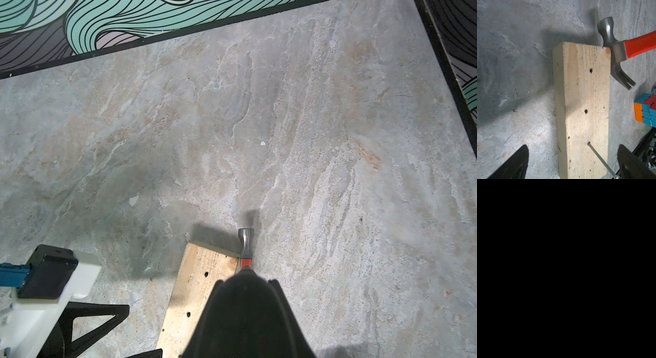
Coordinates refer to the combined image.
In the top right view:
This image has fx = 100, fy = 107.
Operator: Approach-axis distance from fingertips to the wooden block at (580, 92), please.
A. 5 centimetres B. 8 centimetres
Robot: A
Operator: Tell me the sideways distance I'd have to cover to line up with the nail at (600, 158).
A. 4 centimetres to the right B. 4 centimetres to the left
Robot: A
Operator: Work out how much the end effector should move sideways and vertically to point at the wooden block at (580, 92).
A. 1 centimetre to the right; 3 centimetres down B. 1 centimetre to the right; 3 centimetres up
Robot: B
Operator: Looking at this wrist-camera photo, should the end effector go up or down to be pointed right at the nail at (600, 158)?
A. up B. down
Robot: B
